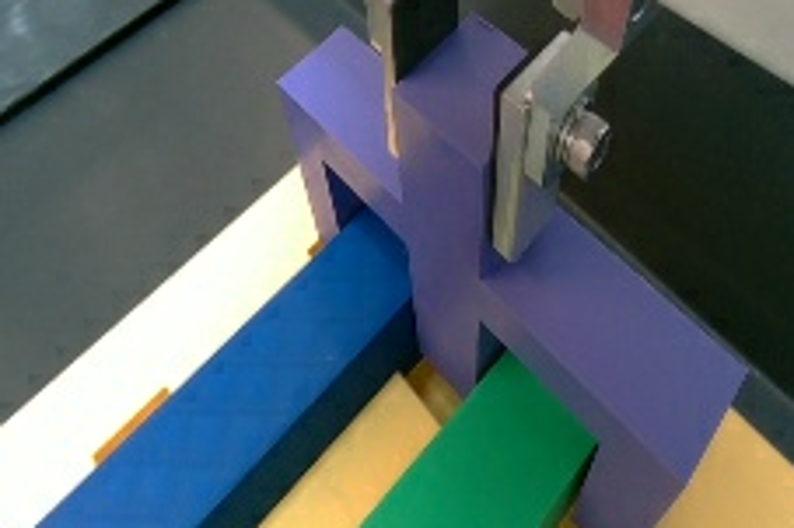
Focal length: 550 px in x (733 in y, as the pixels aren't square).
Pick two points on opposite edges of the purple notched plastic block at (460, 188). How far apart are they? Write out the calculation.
Physical size ~ 15.7 cm
Edges: (333, 36), (693, 464)
Apparent size = sqrt((693 - 333)**2 + (464 - 36)**2) = 559 px
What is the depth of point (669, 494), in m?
0.134
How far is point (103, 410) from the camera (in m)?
0.215
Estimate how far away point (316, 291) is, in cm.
20.1
